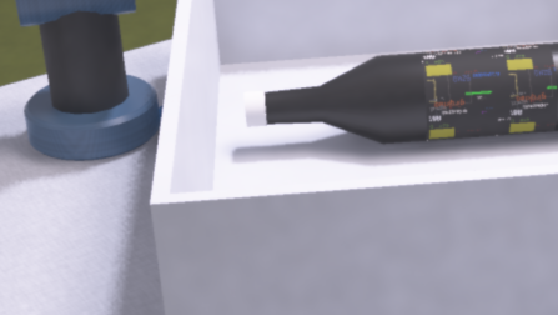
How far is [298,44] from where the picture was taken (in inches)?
55.86

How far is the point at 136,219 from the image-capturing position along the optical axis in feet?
3.83

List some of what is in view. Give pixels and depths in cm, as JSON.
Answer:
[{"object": "bottle", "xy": [450, 94], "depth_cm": 119.7}]

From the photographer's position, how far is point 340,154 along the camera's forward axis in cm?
123.5

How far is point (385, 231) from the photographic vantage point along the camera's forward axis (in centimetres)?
83.7

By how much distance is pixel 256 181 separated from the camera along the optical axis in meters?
1.20

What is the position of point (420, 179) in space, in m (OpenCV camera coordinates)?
(0.081, 0.013, 0.828)

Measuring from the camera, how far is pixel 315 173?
1207 millimetres

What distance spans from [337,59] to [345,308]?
0.59m

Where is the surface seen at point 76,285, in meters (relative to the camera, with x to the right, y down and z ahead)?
(-0.149, 0.095, 1.083)

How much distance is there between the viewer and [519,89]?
119.5 cm

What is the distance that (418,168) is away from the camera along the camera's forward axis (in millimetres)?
1201
